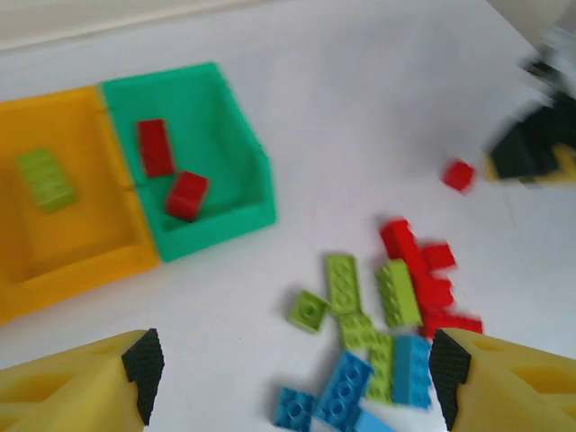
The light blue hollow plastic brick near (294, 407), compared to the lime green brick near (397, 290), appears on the left side in the image.
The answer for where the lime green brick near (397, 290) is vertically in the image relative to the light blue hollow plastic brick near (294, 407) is up.
